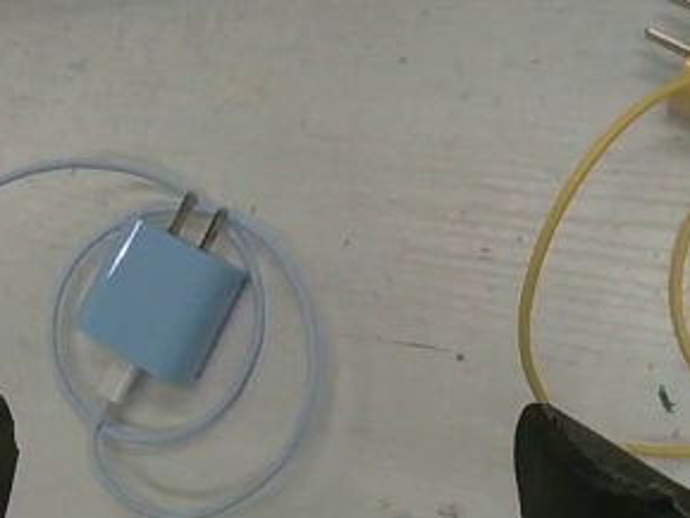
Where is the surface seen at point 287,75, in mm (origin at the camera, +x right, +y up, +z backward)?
(-20, 62, -322)

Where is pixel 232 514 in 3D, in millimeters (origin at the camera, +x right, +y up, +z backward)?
(-38, -85, -306)

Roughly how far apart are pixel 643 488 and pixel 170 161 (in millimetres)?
249

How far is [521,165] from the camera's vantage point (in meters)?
0.298

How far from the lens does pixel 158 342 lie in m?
0.291

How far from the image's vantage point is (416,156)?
307 mm

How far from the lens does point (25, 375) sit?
332 millimetres

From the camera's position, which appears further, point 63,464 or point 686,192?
point 63,464

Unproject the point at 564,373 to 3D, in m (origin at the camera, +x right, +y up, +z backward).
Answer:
(0.067, -0.035, -0.286)

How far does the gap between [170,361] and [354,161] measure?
0.089 m

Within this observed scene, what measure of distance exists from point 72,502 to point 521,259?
0.175 m

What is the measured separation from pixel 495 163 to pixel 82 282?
149 mm

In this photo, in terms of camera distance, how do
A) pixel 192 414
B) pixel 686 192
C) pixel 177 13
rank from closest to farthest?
1. pixel 686 192
2. pixel 192 414
3. pixel 177 13

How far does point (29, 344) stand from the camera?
333mm

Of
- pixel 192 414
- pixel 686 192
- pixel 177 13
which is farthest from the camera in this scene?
pixel 177 13

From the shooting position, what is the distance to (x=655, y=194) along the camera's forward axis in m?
0.287

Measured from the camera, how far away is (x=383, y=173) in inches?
12.16

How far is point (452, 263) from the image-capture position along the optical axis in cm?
29.9

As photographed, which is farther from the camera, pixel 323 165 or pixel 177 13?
pixel 177 13

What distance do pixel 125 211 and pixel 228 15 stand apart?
7.7 centimetres

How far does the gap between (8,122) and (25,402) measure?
0.104m

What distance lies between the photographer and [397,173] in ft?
1.009

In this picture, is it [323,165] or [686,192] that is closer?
[686,192]
